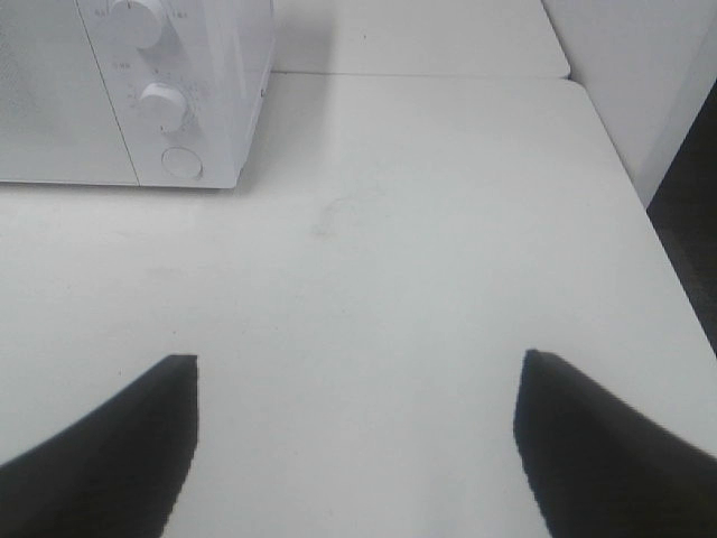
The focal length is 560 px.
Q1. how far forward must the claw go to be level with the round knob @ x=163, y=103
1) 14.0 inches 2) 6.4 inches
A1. 1

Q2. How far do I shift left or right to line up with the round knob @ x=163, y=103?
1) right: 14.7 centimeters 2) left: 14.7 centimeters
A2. 2

